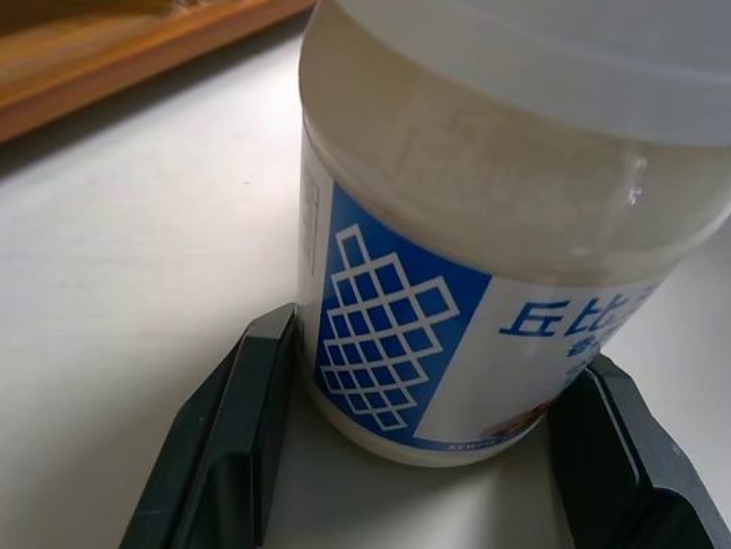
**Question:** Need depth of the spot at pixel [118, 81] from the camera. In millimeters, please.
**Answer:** 170 millimeters

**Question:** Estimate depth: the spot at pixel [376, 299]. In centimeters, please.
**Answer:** 7 centimeters

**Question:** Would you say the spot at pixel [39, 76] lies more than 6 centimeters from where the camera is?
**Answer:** yes

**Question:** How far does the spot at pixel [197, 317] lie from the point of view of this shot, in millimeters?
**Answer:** 123 millimeters

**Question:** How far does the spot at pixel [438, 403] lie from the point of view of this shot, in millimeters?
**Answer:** 77 millimeters

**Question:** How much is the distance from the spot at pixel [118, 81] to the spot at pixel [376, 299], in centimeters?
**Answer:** 14 centimeters

